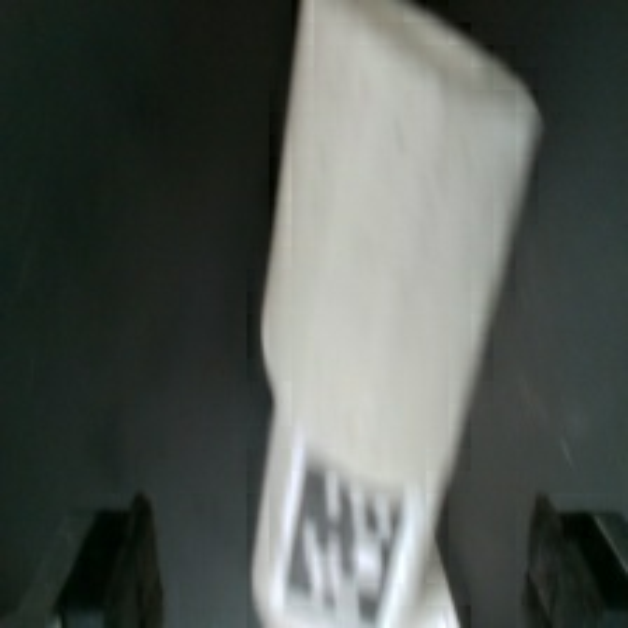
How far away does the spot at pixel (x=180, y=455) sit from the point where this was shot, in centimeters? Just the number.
12.5

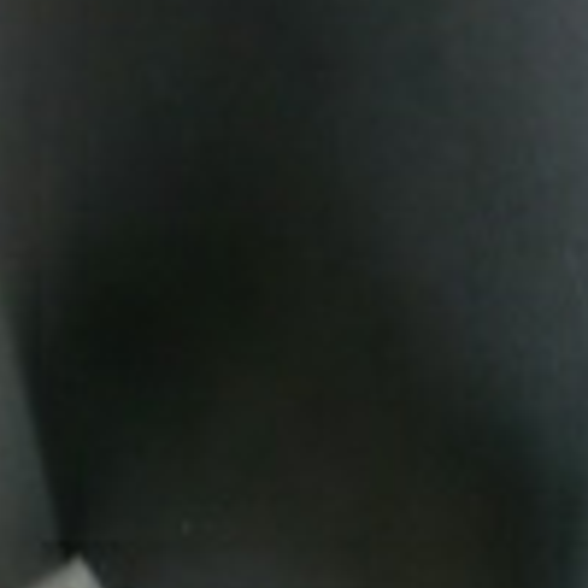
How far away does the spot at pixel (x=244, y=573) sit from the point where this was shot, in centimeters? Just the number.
13.4

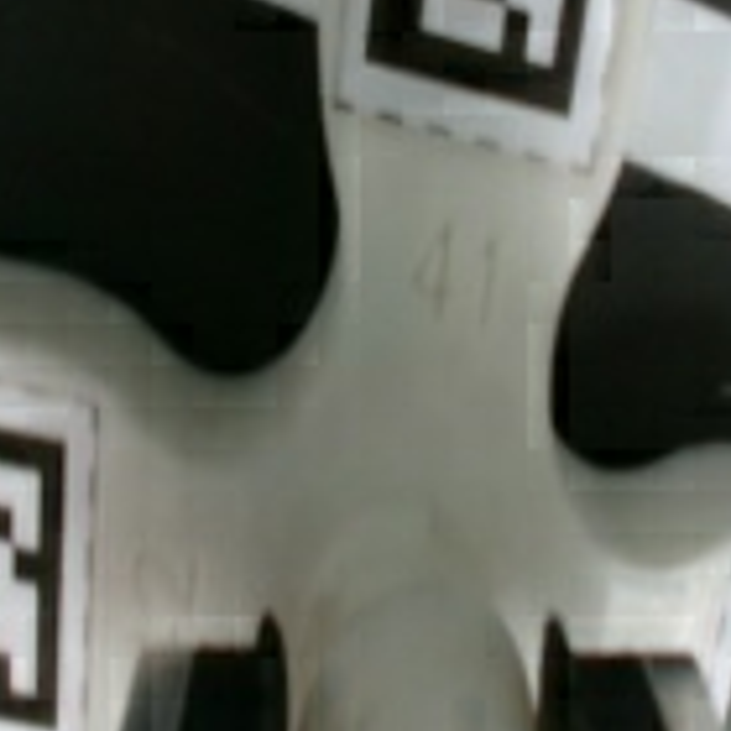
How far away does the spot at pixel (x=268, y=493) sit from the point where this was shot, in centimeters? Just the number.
7.4

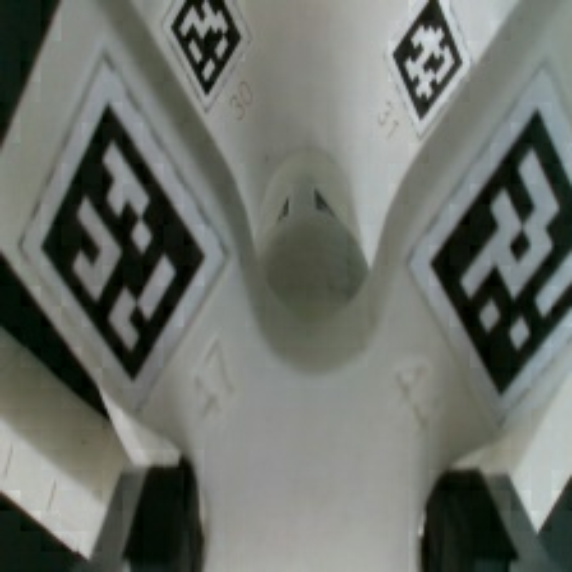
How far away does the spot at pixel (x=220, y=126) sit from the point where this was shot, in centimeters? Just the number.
17.2

